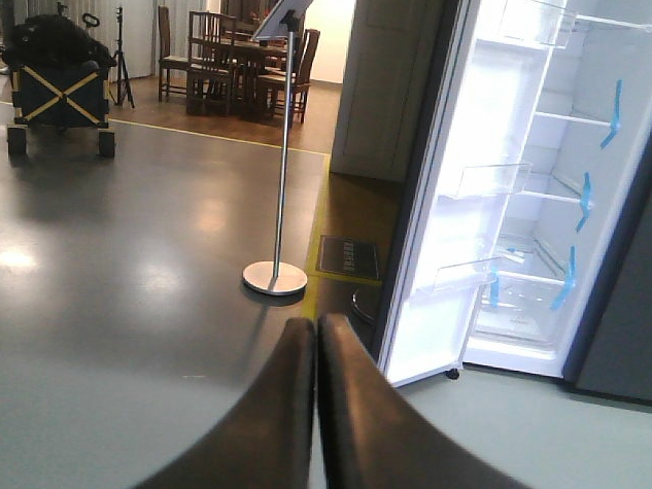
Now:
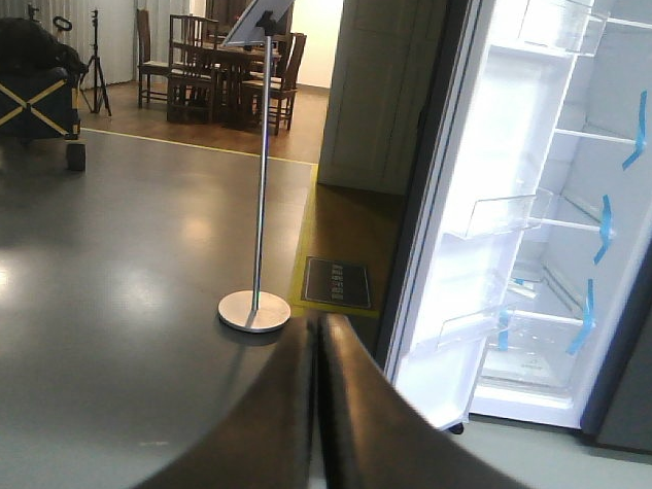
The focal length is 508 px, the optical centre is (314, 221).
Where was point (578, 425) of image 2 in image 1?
[560, 375]
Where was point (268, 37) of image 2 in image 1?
[291, 33]
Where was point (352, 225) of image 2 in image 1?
[362, 209]
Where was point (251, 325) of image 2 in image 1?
[273, 289]
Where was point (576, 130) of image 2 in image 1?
[560, 114]
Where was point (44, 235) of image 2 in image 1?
[84, 212]
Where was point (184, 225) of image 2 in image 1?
[208, 206]
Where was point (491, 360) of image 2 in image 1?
[484, 317]
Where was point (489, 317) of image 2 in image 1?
[480, 272]
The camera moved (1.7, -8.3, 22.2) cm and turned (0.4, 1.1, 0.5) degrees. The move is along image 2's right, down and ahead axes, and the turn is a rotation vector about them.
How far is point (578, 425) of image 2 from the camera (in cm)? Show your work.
Match in image 1: (560, 375)
Lens distortion: small
With the camera's turn undone = (560, 375) rotated by (-0.4, -1.1, -0.5) degrees = (550, 375)
Shift in y = 375 - 425 = -50 px
Pixels from centre = 375 - 221 = 154 px
Depth = (focal length * move down - pixels from centre * move ahead) / shift = (508 * (-8.3) - 154 * 22.2) / (-50) = (-4216.4 - 3418.8) / (-50) = -7635.2 / (-50) = 152.7 cm
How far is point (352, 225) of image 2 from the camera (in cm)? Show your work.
Match in image 1: (362, 209)
Lens distortion: small
With the camera's turn undone = (362, 209) rotated by (-0.4, -1.1, -0.5) degrees = (352, 212)
Shift in y = 212 - 225 = -13 px
Pixels from centre = 212 - 221 = -9 px
Depth = (focal length * move down - pixels from centre * move ahead) / shift = (508 * (-8.3) - (-9) * 22.2) / (-13) = (-4216.4 - (-199.8)) / (-13) = -4016.6 / (-13) = 309.0 cm
